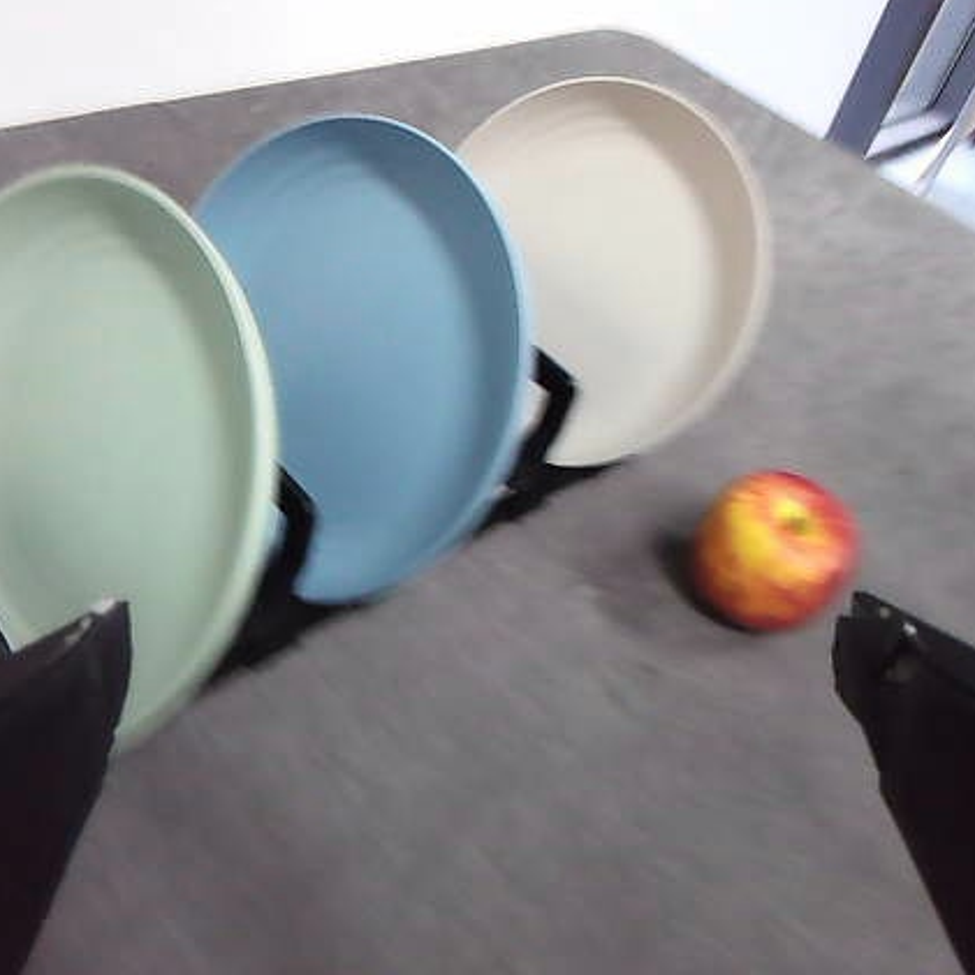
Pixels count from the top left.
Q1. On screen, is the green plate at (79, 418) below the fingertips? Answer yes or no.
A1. no

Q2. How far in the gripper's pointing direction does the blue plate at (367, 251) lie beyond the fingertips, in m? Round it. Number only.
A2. 0.34

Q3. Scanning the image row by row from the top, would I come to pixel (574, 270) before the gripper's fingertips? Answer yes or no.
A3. yes

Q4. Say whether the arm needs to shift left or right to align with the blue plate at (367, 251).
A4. left

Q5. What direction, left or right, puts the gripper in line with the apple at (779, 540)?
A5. right

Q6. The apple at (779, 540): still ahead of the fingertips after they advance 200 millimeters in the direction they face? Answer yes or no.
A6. yes

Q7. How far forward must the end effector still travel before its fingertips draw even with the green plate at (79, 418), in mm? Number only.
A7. 257

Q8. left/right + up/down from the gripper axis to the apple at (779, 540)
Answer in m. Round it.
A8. right by 0.13 and down by 0.15

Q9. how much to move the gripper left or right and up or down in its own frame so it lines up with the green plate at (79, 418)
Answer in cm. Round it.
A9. left by 15 and down by 7

